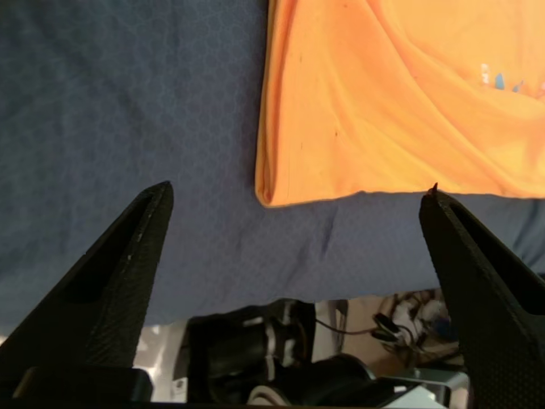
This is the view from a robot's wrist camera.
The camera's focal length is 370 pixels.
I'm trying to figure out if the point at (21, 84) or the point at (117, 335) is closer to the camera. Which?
the point at (117, 335)
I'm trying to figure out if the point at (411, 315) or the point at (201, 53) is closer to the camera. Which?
the point at (201, 53)
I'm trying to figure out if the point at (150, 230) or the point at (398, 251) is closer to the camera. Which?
the point at (150, 230)
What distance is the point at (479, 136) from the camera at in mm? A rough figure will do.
359 millimetres
